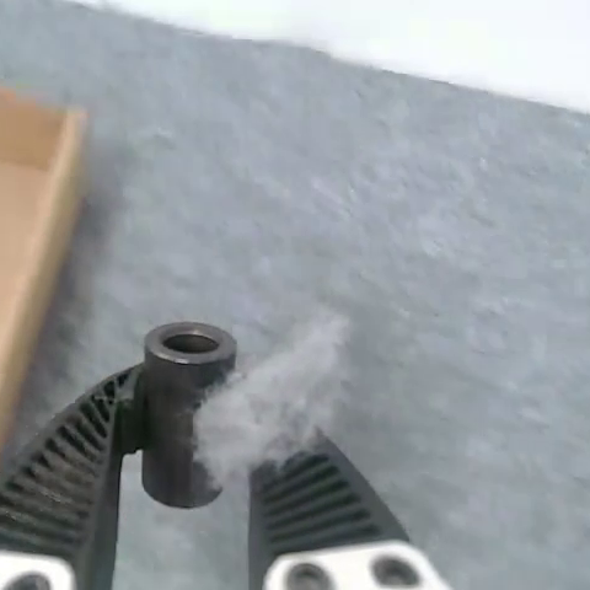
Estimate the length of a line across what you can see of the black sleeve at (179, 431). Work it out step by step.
True span ≈ 4.1 cm
Opposite edges: (171, 505), (192, 322)
Apparent span = √((192 - 171)² + (505 - 322)²) = 184 px
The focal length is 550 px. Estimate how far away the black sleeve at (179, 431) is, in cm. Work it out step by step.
Depth = focal length · true span / apparent span = 550 · 4.1 / 184 = 12.3 cm
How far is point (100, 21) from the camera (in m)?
0.392
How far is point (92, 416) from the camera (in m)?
0.112
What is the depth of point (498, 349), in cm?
34.5
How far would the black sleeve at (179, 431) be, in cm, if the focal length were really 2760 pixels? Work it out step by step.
Depth = focal length · true span / apparent span = 2760 · 4.1 / 184 = 61.5 cm
